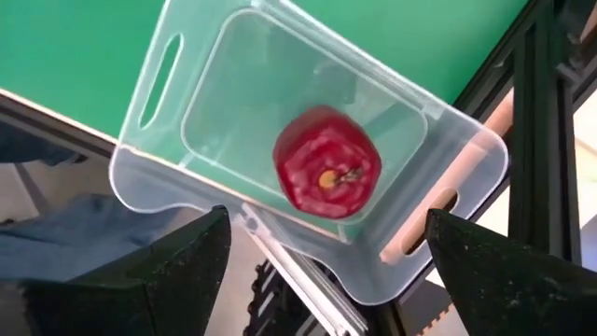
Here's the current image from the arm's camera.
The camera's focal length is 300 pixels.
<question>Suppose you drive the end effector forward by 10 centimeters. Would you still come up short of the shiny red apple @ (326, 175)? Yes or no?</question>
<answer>No.</answer>
